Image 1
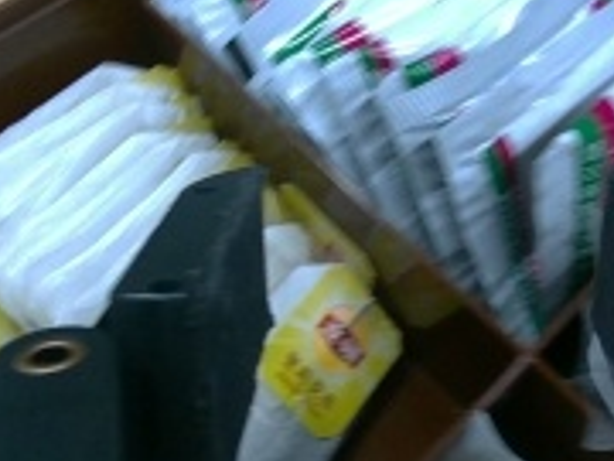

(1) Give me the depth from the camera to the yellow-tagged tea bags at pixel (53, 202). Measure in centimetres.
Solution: 16.5
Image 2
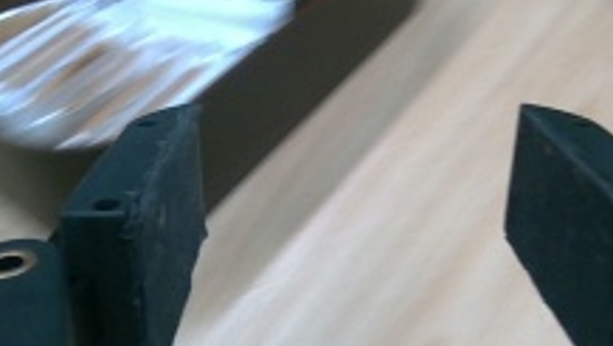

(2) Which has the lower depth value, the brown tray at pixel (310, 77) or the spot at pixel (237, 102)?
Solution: spot at pixel (237, 102)
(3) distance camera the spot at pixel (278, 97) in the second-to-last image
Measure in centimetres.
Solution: 16.8
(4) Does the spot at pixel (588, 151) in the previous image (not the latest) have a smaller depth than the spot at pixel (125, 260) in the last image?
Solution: no
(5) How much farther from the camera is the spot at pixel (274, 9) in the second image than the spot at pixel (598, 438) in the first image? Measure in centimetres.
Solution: 12.0
